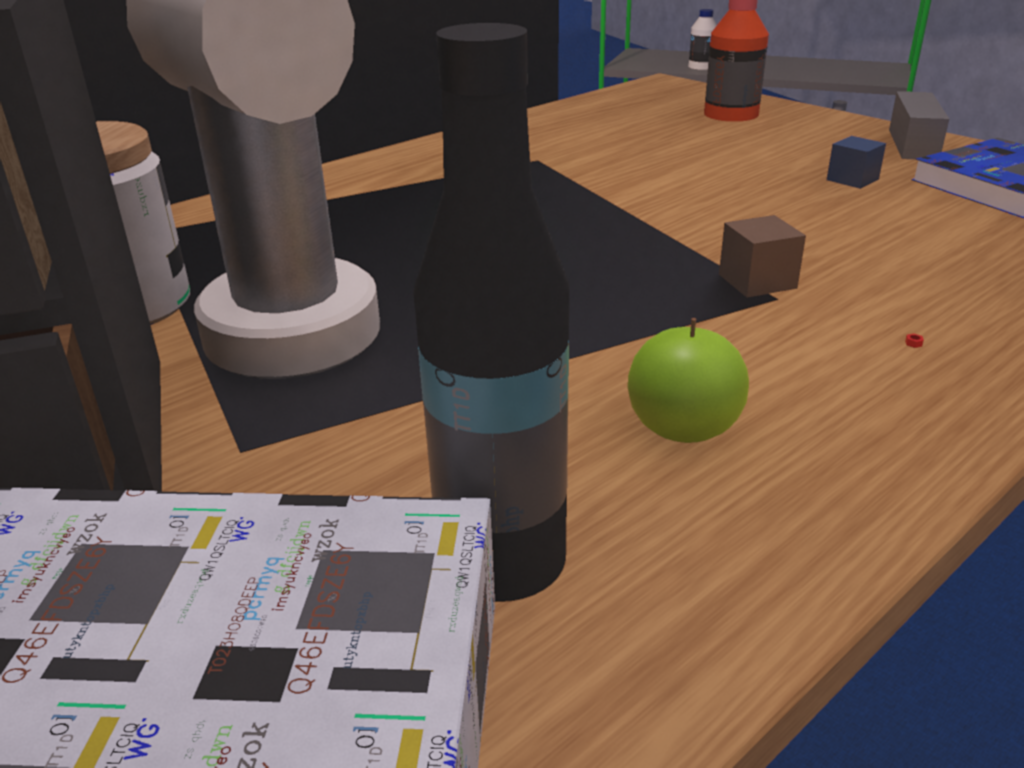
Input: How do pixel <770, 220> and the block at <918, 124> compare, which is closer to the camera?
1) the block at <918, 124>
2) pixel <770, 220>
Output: 2) pixel <770, 220>
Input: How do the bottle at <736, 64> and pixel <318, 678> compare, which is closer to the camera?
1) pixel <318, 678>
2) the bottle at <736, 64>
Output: 1) pixel <318, 678>
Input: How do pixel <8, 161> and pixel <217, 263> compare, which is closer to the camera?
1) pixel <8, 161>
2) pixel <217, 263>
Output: 1) pixel <8, 161>
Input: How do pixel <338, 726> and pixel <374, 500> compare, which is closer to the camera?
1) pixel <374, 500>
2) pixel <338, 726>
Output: 2) pixel <338, 726>
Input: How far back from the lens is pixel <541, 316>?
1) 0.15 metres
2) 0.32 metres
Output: 2) 0.32 metres
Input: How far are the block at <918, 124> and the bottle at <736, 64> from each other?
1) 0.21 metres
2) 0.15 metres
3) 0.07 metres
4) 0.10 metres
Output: 1) 0.21 metres
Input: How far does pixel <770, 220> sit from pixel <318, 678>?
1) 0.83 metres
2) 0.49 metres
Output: 2) 0.49 metres
